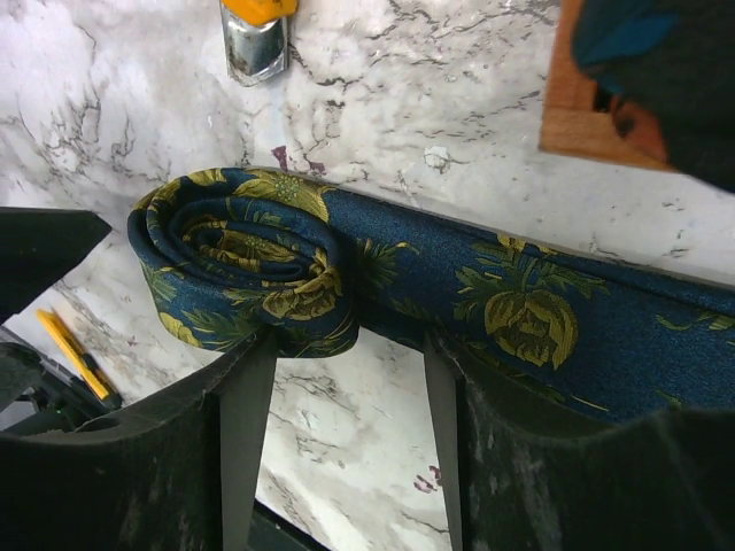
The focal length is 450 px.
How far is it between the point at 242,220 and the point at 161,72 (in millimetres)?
80

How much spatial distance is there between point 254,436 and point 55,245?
148 millimetres

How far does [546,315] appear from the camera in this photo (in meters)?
0.114

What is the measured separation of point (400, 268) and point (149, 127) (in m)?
0.142

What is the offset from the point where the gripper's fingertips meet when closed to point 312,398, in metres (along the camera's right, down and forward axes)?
(-0.021, 0.035, 0.054)

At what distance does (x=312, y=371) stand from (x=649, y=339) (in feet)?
0.433

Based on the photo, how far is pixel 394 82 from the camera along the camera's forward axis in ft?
0.421

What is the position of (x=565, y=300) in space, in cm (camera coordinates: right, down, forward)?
(4.8, 0.5, 11.1)

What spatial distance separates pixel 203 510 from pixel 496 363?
82 mm

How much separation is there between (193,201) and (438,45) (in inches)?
3.68

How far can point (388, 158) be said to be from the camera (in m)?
0.138

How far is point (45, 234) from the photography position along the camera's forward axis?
19.1 centimetres

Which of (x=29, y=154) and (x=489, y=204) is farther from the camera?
(x=29, y=154)

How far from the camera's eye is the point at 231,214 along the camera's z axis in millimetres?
157

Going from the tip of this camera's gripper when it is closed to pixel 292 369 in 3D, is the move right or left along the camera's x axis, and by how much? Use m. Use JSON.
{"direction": "left", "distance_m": 0.030}

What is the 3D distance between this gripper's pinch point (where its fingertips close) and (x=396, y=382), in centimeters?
3.3

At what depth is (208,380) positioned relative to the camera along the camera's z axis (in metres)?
0.097

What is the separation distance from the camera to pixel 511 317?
0.391 feet

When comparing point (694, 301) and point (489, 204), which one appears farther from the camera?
point (489, 204)

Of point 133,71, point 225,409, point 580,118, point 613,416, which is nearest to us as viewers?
point 580,118

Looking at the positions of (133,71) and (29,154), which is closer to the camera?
(133,71)

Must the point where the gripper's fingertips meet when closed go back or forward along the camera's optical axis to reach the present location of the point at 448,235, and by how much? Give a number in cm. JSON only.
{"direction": "back", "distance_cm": 2.4}

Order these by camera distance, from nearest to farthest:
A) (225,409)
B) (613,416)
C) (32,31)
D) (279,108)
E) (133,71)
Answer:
(225,409)
(613,416)
(279,108)
(133,71)
(32,31)

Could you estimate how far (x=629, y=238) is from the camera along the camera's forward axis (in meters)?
0.108

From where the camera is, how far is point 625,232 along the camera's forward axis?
10.9 centimetres

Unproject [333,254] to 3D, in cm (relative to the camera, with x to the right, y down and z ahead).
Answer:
(-1.2, -0.8, 13.9)

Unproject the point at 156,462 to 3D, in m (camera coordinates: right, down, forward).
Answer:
(-0.030, 0.025, 0.062)
